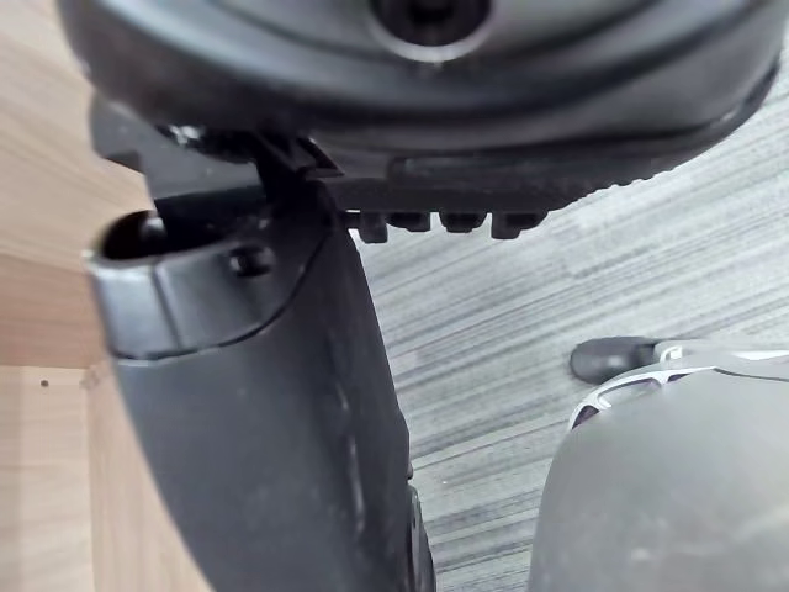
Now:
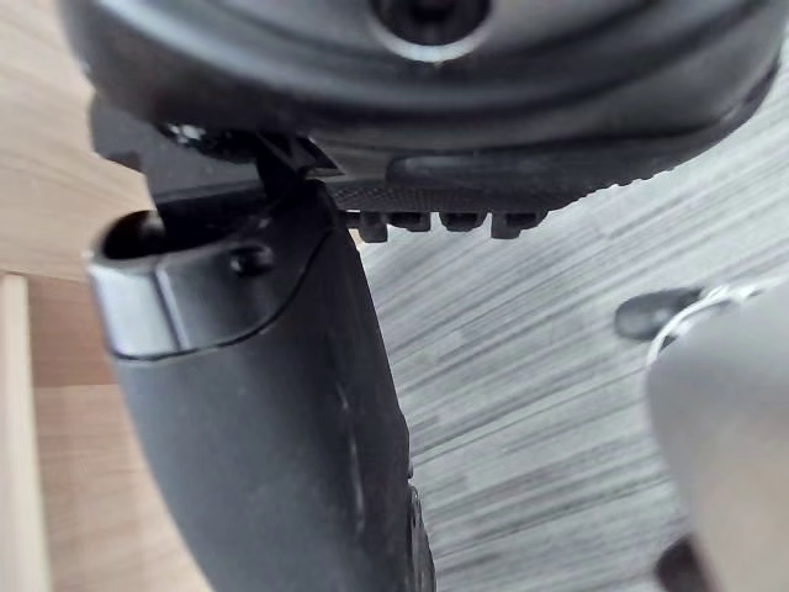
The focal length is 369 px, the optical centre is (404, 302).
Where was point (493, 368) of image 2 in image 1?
[445, 393]
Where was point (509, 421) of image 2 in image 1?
[454, 450]
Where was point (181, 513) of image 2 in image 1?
on the gripper
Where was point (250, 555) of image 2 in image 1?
moved
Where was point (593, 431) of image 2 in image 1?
[536, 469]
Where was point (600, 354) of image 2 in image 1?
[552, 393]
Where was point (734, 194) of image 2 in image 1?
[695, 252]
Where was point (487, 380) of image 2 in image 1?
[437, 405]
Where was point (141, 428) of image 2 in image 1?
on the gripper
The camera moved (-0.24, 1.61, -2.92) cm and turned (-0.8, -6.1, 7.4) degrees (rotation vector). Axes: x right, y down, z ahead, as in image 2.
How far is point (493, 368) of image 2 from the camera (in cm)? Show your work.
Match in image 1: (445, 393)
Lens distortion: small
Corrected for the turn = (445, 393) rotated by (0.8, 6.1, -7.4) degrees = (496, 381)
Parallax in y = 381 - 368 = 13 px
Pixels from centre = 381 - 302 = 79 px
Depth = (focal length * move down - pixels from centre * move ahead) / parallax = (369 * 1.61 - 79 * (-2.92)) / 13 = (594.09 - (-230.68)) / 13 = 824.77 / 13 = 63.4 cm
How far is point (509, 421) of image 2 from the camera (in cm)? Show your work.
Match in image 1: (454, 450)
Lens distortion: small
Corrected for the turn = (454, 450) rotated by (0.8, 6.1, -7.4) degrees = (513, 437)
Parallax in y = 437 - 421 = 16 px
Pixels from centre = 437 - 302 = 135 px
Depth = (focal length * move down - pixels from centre * move ahead) / parallax = (369 * 1.61 - 135 * (-2.92)) / 16 = (594.09 - (-394.2)) / 16 = 988.29 / 16 = 61.8 cm
